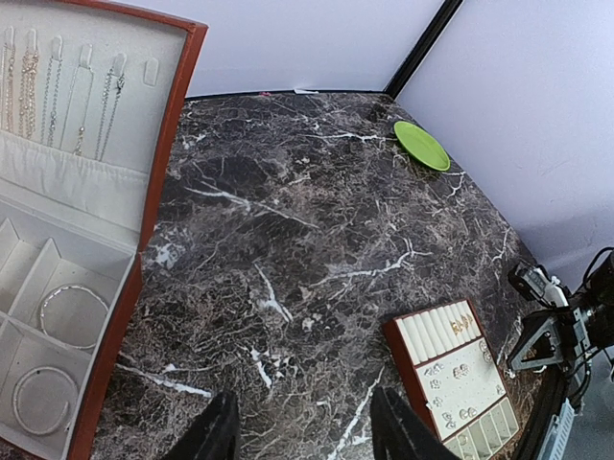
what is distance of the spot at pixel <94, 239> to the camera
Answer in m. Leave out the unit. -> 0.225
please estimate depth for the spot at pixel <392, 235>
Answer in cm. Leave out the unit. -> 46.5
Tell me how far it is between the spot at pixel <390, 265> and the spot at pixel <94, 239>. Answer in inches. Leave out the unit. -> 13.8
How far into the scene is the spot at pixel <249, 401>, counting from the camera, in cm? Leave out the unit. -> 25.9
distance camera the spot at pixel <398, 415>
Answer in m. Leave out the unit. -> 0.072
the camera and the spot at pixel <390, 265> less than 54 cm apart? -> Yes
